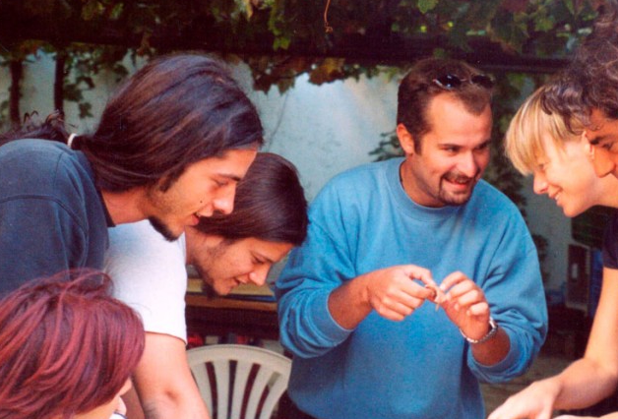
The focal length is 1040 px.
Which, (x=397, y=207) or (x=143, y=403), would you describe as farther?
(x=397, y=207)

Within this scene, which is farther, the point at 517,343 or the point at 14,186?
the point at 517,343

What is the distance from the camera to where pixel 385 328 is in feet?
8.81

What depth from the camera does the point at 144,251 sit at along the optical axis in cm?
214

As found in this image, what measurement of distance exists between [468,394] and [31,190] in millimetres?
1440

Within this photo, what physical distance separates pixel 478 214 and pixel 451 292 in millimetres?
524

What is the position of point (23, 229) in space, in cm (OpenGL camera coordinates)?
(-45, -3, -172)

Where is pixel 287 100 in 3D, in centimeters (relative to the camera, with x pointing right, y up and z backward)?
(-20, 108, -1042)

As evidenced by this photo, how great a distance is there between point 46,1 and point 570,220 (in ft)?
18.6

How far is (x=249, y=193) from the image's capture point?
2692 millimetres

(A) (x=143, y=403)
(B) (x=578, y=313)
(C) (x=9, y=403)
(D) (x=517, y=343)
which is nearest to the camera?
(C) (x=9, y=403)

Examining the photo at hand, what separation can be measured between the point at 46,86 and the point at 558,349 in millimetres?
5475

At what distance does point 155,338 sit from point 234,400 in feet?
5.13

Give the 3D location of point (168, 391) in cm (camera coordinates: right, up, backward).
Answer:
(-28, -36, -209)

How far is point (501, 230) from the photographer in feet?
8.99

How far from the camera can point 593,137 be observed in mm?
1932

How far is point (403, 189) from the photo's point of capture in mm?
2808

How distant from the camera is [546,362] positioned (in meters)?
8.33

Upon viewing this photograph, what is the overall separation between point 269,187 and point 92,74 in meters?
7.09

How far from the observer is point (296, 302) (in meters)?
2.62

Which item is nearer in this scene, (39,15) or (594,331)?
(594,331)

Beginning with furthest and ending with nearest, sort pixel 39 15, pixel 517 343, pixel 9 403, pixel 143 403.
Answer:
pixel 39 15, pixel 517 343, pixel 143 403, pixel 9 403

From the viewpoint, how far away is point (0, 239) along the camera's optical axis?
5.63 ft
